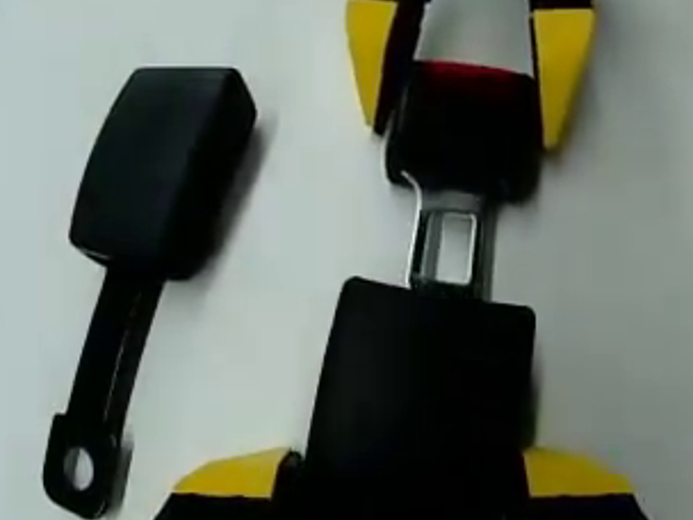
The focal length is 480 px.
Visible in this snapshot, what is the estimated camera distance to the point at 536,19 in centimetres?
13.2

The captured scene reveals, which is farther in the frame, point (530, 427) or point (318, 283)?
point (318, 283)

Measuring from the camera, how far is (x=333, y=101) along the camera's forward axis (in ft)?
0.585

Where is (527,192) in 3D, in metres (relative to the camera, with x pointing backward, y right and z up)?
(-0.152, 0.060, 0.022)

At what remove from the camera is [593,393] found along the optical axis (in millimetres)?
121

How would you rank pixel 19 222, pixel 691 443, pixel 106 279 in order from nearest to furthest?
pixel 691 443 < pixel 106 279 < pixel 19 222

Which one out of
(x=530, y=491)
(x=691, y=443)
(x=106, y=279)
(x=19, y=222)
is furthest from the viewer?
(x=19, y=222)

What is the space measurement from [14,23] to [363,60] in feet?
0.921

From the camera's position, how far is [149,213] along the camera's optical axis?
0.137m

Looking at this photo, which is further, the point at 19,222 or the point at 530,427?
the point at 19,222

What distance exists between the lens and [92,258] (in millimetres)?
145

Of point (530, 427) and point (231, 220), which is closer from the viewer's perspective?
point (530, 427)

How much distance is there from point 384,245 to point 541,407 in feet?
0.223

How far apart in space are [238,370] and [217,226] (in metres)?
0.050

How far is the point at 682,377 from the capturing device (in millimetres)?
118

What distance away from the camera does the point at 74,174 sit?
0.586ft

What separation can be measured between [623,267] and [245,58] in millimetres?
173

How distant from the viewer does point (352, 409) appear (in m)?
0.100

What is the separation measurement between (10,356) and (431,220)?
15.9cm

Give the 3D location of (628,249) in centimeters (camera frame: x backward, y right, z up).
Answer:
(-13.8, 9.1, 0.2)

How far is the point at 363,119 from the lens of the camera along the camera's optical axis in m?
0.173

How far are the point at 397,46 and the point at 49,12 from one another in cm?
25.7

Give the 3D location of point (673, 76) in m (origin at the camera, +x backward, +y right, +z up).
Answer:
(-0.170, 0.147, 0.081)
